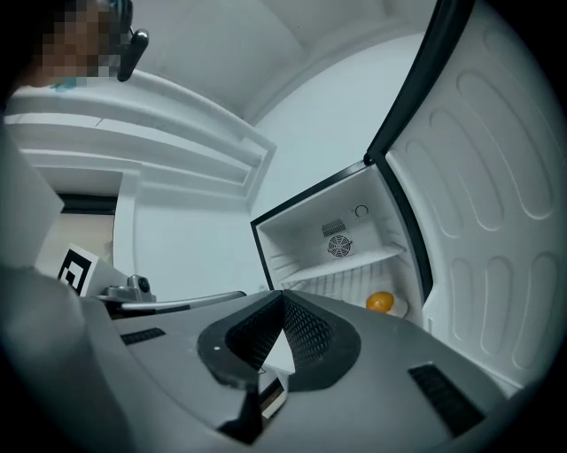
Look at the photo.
Q1. Of the spot at (253,232) and the spot at (229,237), which has the smaller depth? Tell me briefly.
A1. Should be the spot at (253,232).

Q2. How far back from the lens is the spot at (324,257) (centimetres)? Round it. Tell me briefly.
A2. Around 53cm.

Q3. Is the separation between the spot at (174,209) and the camera under 30cm? (Y/N)
A3. N

Q4. depth of the spot at (282,241)
[centimetres] Round it. Tell me briefly.
A4. Somewhere near 51cm.

Q5. Let me know the depth of the spot at (240,230). [centimetres] Round it. Tell me briefly.
A5. Somewhere near 103cm.

